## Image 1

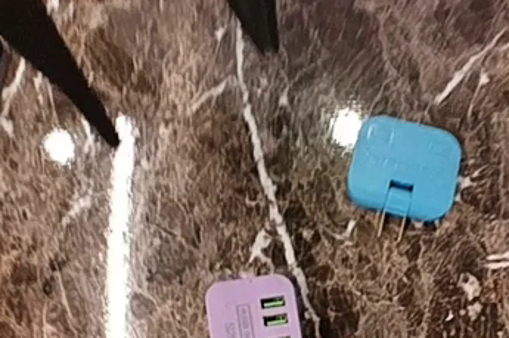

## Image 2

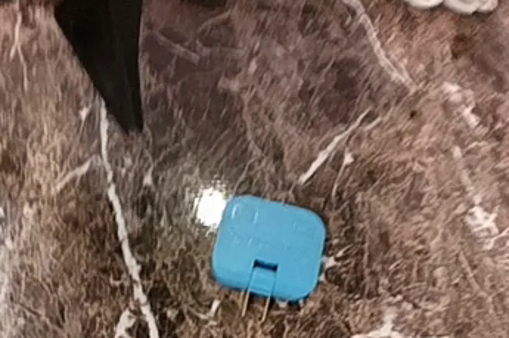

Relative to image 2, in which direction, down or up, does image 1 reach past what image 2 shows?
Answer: down
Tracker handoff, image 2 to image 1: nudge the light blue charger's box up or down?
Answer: up
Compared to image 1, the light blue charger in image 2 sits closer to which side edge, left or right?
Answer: left
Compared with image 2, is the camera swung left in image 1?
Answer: yes
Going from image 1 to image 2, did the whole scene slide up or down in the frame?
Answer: down
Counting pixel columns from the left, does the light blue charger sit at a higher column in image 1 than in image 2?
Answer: yes
